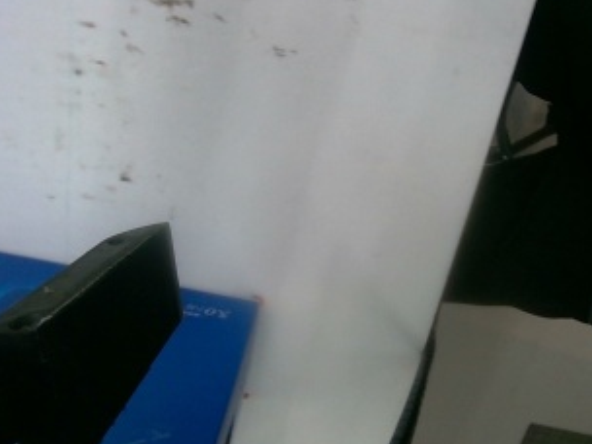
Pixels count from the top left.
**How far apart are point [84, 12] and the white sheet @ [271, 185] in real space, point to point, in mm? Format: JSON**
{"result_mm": 164}

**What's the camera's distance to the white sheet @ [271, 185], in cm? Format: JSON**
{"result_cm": 31}

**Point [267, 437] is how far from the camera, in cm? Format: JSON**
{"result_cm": 38}

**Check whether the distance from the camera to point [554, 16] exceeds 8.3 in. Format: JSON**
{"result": true}

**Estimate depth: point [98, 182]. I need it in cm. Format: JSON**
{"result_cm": 32}

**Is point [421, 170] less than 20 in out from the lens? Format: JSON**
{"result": true}

